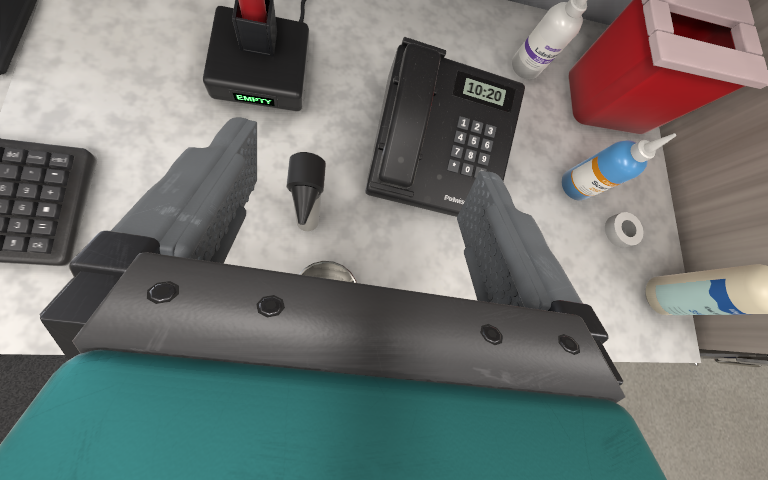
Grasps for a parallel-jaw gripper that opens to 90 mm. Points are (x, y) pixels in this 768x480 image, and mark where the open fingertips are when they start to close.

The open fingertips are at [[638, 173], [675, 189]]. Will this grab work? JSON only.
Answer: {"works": false, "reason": "misses"}

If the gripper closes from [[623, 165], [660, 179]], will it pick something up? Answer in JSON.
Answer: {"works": false, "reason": "misses"}

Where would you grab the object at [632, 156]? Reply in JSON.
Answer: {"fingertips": [[634, 130], [657, 168]]}

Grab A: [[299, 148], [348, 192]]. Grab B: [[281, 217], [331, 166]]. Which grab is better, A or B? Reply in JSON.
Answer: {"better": "B", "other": "slips"}

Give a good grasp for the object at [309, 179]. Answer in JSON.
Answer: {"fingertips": [[274, 193], [333, 201]]}

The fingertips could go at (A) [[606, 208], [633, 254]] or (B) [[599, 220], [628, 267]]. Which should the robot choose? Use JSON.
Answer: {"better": "A", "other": "slips"}

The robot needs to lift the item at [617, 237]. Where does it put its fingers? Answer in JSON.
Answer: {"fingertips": [[611, 209], [629, 252]]}

